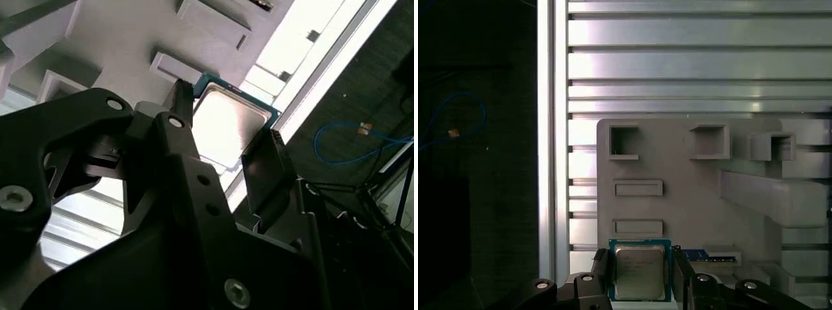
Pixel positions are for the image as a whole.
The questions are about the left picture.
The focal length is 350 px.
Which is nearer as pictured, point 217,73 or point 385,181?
point 217,73

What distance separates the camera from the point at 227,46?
278 mm

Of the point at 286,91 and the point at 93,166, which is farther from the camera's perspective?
the point at 286,91

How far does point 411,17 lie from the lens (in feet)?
3.581

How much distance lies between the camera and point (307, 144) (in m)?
1.339

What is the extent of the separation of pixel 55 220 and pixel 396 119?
1.271 m

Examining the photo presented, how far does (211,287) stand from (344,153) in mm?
1405

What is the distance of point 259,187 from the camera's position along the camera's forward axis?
14.0 centimetres

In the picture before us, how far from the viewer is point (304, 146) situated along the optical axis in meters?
1.343

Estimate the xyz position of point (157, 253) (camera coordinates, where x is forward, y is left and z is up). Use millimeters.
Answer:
(74, 10, -21)

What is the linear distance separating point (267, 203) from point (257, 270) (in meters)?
0.058

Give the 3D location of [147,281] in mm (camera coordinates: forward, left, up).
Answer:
(68, 11, -24)

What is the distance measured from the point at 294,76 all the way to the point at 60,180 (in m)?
0.247

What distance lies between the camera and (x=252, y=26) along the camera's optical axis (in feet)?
0.889

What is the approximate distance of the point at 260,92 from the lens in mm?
310

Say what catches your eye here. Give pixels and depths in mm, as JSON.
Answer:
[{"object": "cpu", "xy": [228, 120], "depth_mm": 149}]

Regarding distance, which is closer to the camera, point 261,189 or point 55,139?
point 55,139

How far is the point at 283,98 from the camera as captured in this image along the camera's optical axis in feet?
1.027
